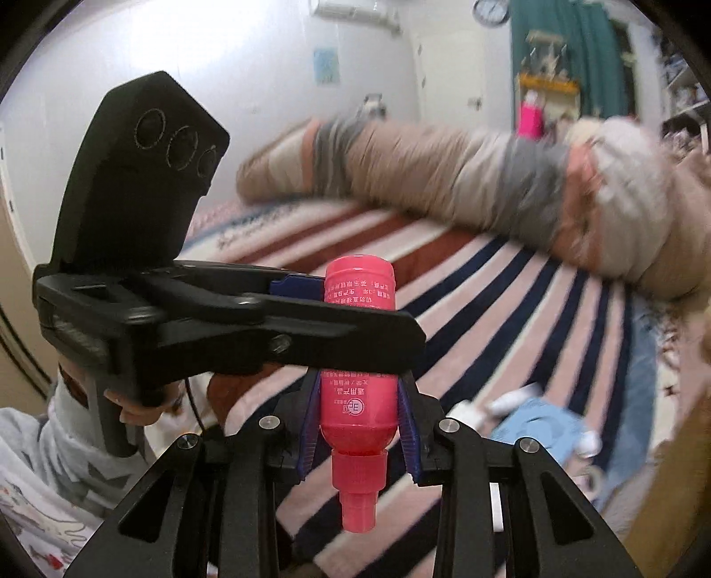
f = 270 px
Prompt: Which is farther from the spot the photo was taken from, the blue cloth at 542,427 or the surface at 280,416?
Response: The blue cloth at 542,427 is further.

Prompt: Check whether the distance from the camera to the pink plastic bottle at 358,400 exceeds 0.043 m. Write 1 for yes and 0 for no.
Response: 1

Prompt: From the camera, how far is the surface at 572,388?
Response: 0.254 m.

Prompt: Camera-to-surface at 147,165 range?
Response: Its depth is about 0.076 m.

Prompt: Does the surface at 434,302 appear deeper in the image than the surface at 321,265? Write 1 for yes and 0 for no.
Response: 0

